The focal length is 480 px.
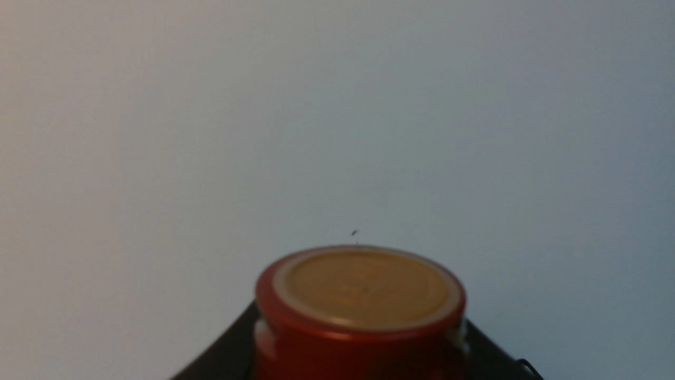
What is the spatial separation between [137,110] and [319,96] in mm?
90

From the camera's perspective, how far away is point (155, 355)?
0.246 meters

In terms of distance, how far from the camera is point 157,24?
0.707 ft

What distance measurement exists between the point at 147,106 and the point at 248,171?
57mm

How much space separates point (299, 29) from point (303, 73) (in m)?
0.022

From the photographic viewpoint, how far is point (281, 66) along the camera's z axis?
24.6 cm

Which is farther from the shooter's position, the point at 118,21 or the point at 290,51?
the point at 290,51

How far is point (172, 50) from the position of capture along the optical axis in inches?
8.71

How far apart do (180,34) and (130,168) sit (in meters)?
0.067

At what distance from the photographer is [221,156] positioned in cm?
24.2

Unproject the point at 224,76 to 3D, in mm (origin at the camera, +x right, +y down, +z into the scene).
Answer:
(-57, -59, 235)

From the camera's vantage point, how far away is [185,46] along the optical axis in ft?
0.733

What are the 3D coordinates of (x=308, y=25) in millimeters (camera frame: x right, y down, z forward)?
(-16, -88, 246)

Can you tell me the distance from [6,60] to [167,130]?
69 millimetres

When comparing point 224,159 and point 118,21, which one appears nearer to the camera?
point 118,21

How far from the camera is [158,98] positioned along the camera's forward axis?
0.732ft

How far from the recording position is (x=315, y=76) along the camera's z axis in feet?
0.822

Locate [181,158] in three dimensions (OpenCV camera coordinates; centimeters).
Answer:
(-7.7, -1.8, 23.3)

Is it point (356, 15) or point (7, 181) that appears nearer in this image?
point (7, 181)

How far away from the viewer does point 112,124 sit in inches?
8.65

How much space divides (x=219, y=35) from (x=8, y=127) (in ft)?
0.329
